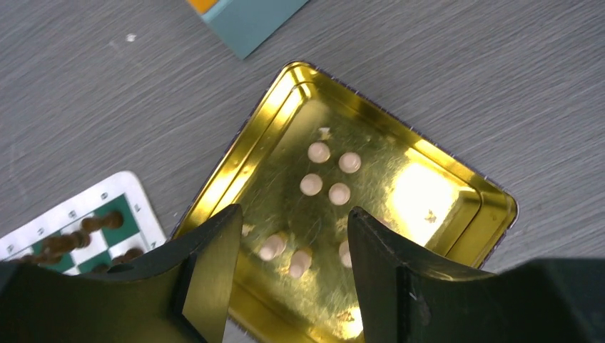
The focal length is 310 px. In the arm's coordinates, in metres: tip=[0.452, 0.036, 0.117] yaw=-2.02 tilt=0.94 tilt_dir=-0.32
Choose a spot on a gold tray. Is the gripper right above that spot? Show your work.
Gold tray: pixel (435, 201)
Spot straight below the gripper: (314, 204)
Error right in the picture ≈ 0.092 m
Error up in the picture ≈ 0.003 m
Picture right, in the arm's axes = (cos(yaw), sin(yaw)) = (cos(-2.02), sin(-2.02)) = (-0.434, -0.901)
Picture up, in the arm's axes = (-sin(yaw), cos(yaw)) = (0.901, -0.434)
Move = error right × picture right + error up × picture up = 0.092 × (-0.434, -0.901) + 0.003 × (0.901, -0.434) = (-0.037, -0.084) m
Goal = tip + move = (0.452, 0.036) + (-0.037, -0.084) = (0.415, -0.048) m
Length of the move = √((-0.037)² + (-0.084)²) = 0.092 m
Lined up (within 0.02 m)? 0.092 ≥ 0.02, so no
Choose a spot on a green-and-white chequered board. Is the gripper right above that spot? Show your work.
Green-and-white chequered board: pixel (118, 193)
Spot straight below the gripper: (314, 204)
Error right in the picture ≈ -0.175 m
Error up in the picture ≈ 0.008 m
Picture right, in the arm's axes = (cos(yaw), sin(yaw)) = (cos(-2.02), sin(-2.02)) = (-0.434, -0.901)
Picture up, in the arm's axes = (-sin(yaw), cos(yaw)) = (0.901, -0.434)
Move = error right × picture right + error up × picture up = -0.175 × (-0.434, -0.901) + 0.008 × (0.901, -0.434) = (0.083, 0.154) m
Goal = tip + move = (0.452, 0.036) + (0.083, 0.154) = (0.535, 0.190) m
Length of the move = √(0.083² + 0.154²) = 0.175 m
Lined up (within 0.02 m)? 0.175 ≥ 0.02, so no
